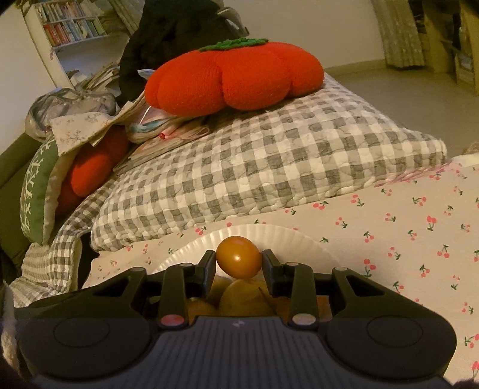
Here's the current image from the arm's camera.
Please tell me whether the checked pillow near (269, 167) or the glossy orange fruit near (238, 256) is farther from the camera. Answer in a sentence.
That's the checked pillow.
the glossy orange fruit near (238, 256) how wide
Tell me briefly.
About 3.1 cm.
Depth estimate for the red cushion near (233, 78), please. Answer in a sentence.
That's 29.7 cm.
